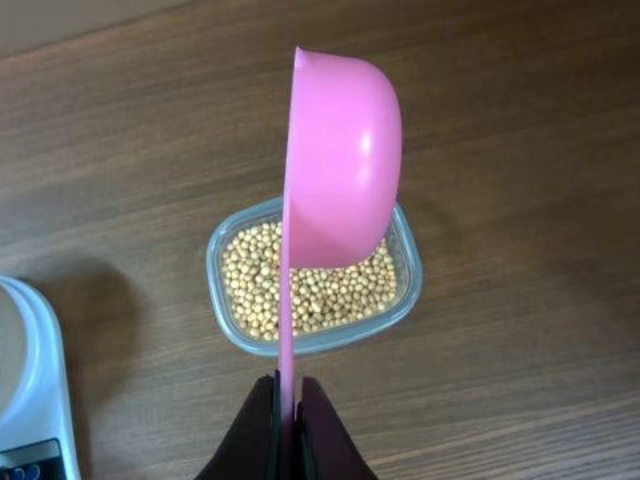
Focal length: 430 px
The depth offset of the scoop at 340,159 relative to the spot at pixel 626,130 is -32.6 centimeters.
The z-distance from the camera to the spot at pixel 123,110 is 45.1 centimeters.
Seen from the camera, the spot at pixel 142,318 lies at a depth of 39.5 centimeters.
